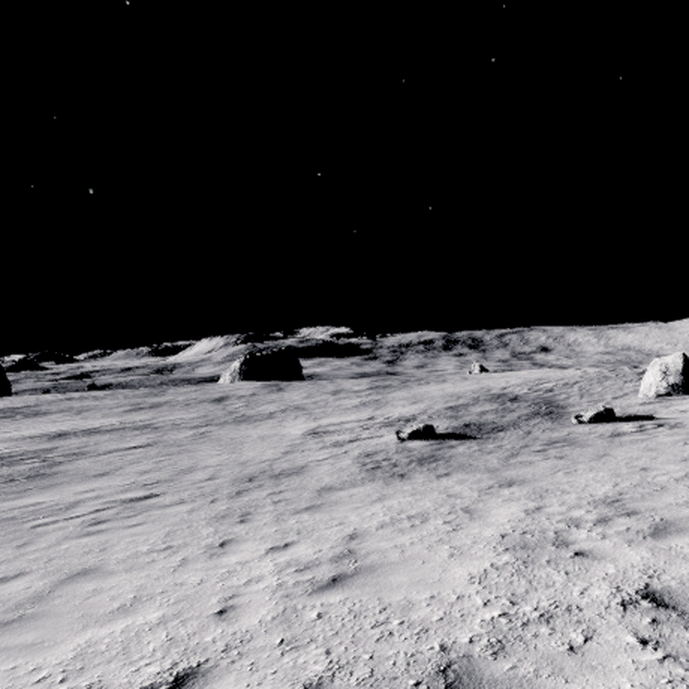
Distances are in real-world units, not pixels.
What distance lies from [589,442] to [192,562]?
12485mm

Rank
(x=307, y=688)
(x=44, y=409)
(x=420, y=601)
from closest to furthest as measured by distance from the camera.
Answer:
1. (x=307, y=688)
2. (x=420, y=601)
3. (x=44, y=409)

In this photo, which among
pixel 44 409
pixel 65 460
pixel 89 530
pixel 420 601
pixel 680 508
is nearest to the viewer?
pixel 420 601

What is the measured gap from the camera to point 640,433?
1621 centimetres

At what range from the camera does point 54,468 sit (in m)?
17.2

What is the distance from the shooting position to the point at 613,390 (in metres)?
31.8

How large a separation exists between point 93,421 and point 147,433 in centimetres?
1115

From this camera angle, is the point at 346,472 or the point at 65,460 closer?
the point at 346,472

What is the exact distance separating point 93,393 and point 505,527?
65694mm

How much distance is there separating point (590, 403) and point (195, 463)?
20.5 meters

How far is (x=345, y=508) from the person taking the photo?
992 centimetres

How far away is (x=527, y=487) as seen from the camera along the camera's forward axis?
33.8ft

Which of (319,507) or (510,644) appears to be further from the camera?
(319,507)

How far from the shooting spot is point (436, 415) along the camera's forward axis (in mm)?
26658

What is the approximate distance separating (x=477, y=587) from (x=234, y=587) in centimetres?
288

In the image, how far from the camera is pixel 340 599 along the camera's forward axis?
17.9 ft

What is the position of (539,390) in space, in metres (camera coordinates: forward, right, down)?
(35.02, 13.12, 3.01)

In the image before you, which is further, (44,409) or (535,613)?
(44,409)

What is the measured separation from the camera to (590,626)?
4378 mm

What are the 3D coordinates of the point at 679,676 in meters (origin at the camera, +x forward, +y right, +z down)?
(3.60, 2.13, 2.13)

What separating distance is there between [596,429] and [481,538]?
1293cm

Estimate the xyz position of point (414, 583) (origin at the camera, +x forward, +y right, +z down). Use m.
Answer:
(5.71, 0.72, 2.62)

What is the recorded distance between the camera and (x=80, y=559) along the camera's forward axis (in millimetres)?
7749
